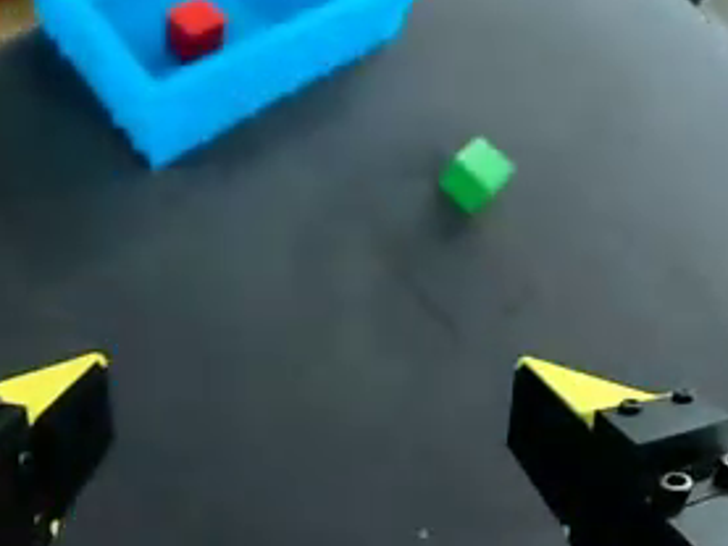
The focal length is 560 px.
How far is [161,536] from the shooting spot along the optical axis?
0.709 feet

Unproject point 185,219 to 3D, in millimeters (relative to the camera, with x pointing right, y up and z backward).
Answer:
(-96, 27, -287)

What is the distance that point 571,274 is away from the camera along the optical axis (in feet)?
1.151

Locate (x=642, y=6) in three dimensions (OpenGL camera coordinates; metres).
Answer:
(0.367, 0.318, -0.585)

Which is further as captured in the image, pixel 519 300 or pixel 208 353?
pixel 519 300

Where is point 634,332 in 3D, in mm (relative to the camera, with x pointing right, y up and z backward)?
(183, -47, -346)

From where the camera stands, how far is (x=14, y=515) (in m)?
0.066

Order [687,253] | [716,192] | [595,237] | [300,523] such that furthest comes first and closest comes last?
[716,192], [687,253], [595,237], [300,523]

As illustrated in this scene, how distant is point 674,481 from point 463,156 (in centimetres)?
28.6

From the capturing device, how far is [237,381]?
0.258m

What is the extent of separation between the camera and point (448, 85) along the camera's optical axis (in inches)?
15.63

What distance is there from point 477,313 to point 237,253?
138mm

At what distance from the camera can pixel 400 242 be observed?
0.322 m

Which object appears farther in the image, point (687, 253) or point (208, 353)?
point (687, 253)

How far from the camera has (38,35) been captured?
30.6 centimetres

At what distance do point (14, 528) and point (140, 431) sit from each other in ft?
0.582

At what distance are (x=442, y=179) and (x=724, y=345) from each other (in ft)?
0.873

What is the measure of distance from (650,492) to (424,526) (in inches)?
8.58

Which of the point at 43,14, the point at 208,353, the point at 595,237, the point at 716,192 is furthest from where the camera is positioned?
the point at 716,192

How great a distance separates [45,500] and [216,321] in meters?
0.193

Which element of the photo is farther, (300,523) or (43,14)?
(43,14)

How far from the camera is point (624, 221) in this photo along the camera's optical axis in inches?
15.37

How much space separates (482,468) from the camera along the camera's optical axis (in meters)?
0.277
